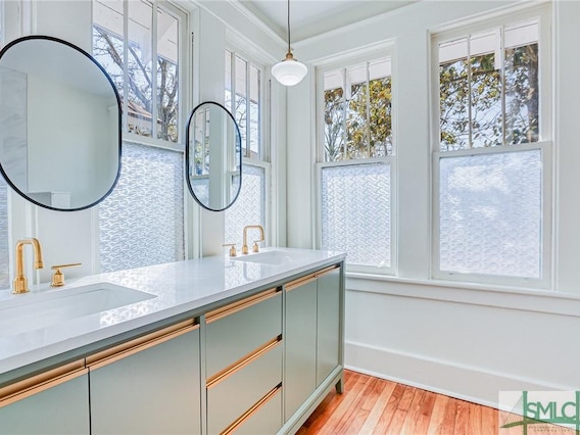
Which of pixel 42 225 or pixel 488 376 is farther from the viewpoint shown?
pixel 488 376

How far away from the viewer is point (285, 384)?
1556 millimetres

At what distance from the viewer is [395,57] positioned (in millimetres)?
2368

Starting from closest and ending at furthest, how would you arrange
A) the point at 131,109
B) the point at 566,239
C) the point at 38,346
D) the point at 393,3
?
the point at 38,346
the point at 131,109
the point at 566,239
the point at 393,3

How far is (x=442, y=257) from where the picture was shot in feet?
7.45

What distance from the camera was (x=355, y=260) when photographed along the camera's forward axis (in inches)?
102

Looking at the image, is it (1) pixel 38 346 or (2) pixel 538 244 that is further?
(2) pixel 538 244

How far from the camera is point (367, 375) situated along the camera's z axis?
241cm

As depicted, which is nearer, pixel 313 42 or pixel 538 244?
pixel 538 244

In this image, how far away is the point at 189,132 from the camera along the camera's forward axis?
186 centimetres

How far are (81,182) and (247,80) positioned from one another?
5.28 feet

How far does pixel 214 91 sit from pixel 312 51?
3.65 ft

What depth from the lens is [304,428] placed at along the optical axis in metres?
1.80

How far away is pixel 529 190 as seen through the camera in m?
2.03

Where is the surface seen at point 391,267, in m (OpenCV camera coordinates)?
(0.79, 0.39, 2.45)

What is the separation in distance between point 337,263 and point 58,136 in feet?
5.48

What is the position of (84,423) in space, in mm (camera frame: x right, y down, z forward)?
(-527, 527, 765)

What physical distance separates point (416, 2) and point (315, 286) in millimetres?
2128

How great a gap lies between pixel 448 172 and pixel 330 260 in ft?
3.61

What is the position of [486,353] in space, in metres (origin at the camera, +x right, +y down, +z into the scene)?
(1.30, 0.90, 2.10)

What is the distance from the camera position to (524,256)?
2048mm

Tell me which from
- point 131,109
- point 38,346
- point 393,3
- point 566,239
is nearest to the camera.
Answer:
point 38,346

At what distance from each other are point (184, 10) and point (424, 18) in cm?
165
